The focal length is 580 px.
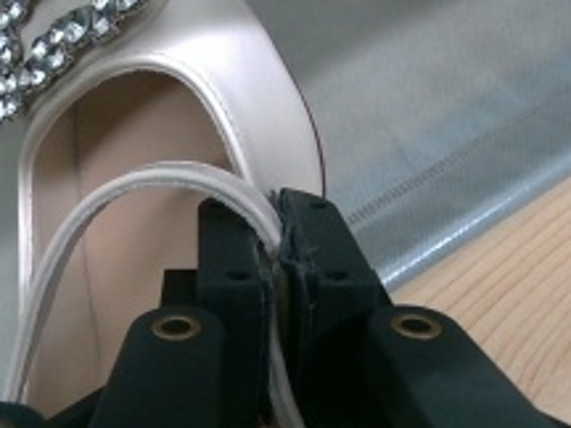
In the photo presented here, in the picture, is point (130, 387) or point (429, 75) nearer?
point (130, 387)

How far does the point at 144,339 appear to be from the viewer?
0.241 ft

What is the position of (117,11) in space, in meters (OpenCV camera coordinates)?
(-0.040, -0.048, 0.137)

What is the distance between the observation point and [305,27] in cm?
23.6

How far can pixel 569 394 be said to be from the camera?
0.174 m

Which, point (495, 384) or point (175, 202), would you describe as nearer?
point (495, 384)

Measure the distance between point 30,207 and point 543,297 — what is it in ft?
0.523

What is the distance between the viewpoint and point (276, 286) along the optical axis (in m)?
0.094

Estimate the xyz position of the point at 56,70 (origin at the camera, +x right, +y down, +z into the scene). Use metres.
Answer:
(-0.059, -0.037, 0.144)

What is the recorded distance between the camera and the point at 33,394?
153 mm

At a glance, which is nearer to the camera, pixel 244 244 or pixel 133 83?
pixel 244 244

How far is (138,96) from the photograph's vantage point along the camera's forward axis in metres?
0.169

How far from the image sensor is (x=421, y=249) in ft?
0.629

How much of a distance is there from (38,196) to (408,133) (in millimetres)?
129

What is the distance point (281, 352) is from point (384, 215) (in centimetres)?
11.5

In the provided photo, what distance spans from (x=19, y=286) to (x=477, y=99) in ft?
0.574

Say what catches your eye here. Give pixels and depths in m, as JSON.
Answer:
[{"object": "shoe", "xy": [220, 83], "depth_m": 0.130}]

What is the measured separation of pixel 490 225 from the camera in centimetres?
19.8
